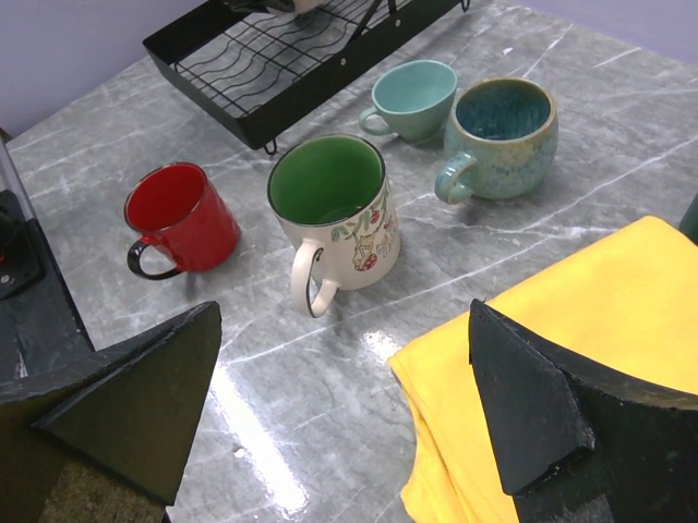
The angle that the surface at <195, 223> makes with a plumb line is 2°.
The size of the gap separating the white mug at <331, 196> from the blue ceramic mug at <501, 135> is 42 mm.
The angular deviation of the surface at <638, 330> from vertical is 82°.
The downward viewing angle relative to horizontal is 56°.
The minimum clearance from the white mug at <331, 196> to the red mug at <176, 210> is 75 mm.
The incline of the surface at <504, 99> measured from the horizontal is 89°.
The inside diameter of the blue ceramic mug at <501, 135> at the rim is 88 mm.
